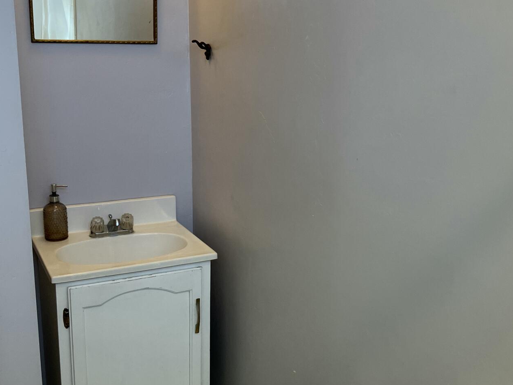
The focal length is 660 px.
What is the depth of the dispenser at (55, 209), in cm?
217.5
